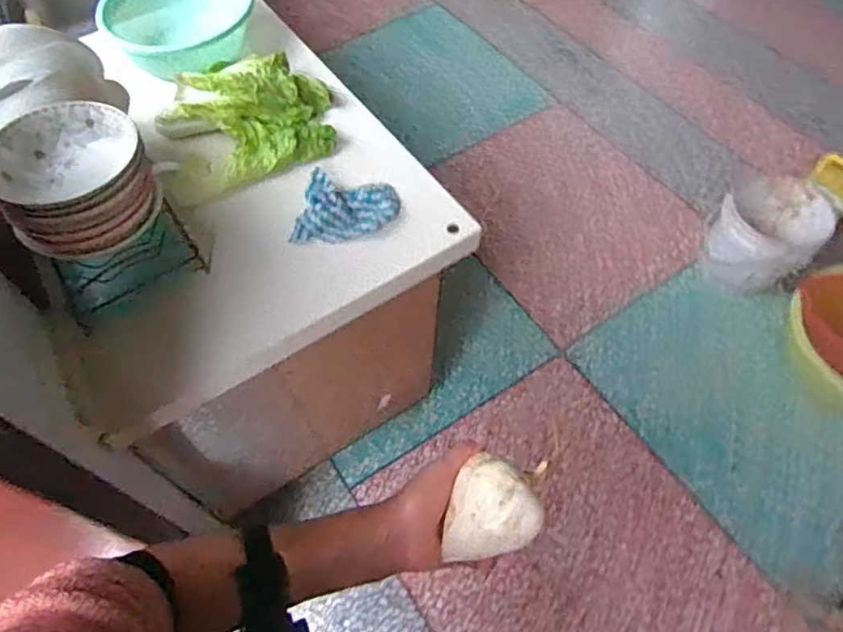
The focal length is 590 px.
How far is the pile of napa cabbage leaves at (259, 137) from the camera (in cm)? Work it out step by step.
Edges: (159, 133), (329, 89)
Actual size ≈ 29.4 cm
Size in pixels = sqrt((329 - 159)^2 + (133 - 89)^2) = 176 px
Distance = focal length * actual size / size in pixels = 590 * 29.4 / 176 = 98.6 cm
